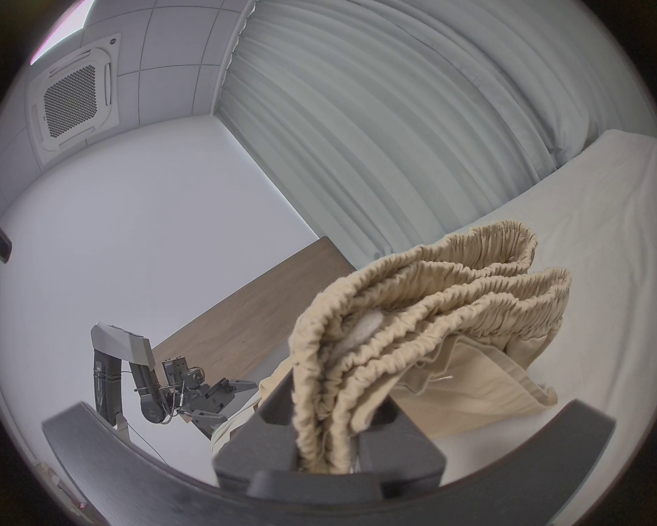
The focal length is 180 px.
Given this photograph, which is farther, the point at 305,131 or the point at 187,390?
the point at 305,131

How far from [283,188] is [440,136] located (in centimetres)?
122.8

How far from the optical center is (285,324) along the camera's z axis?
3.347 feet

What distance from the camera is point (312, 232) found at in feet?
5.068

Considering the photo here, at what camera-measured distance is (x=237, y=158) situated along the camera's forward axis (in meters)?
1.442

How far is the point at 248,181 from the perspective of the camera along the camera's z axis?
4.613ft

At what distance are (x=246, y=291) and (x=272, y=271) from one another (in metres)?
0.210

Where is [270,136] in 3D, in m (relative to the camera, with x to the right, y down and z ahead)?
(-0.493, -1.071, 1.287)

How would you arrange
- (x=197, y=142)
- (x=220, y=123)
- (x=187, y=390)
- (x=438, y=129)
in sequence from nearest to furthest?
(x=187, y=390)
(x=438, y=129)
(x=197, y=142)
(x=220, y=123)

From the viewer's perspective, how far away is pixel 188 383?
247 millimetres

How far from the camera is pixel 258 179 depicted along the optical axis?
1471mm

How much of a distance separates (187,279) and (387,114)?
146.9cm

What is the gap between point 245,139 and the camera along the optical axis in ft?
4.703

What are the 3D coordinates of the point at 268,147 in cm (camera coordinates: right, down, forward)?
(-52.0, -99.8, 135.1)

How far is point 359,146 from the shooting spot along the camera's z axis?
97.4 cm

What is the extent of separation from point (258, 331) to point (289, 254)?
2.007 ft

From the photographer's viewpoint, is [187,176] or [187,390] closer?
[187,390]

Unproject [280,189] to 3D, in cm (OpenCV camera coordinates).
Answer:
(-42.3, -64.7, 149.2)

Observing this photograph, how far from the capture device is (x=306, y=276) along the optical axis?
49.01 inches

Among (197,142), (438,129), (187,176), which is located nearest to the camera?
(438,129)

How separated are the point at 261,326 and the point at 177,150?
5.485ft

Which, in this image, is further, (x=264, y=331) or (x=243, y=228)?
(x=243, y=228)

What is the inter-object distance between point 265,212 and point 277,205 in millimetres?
140
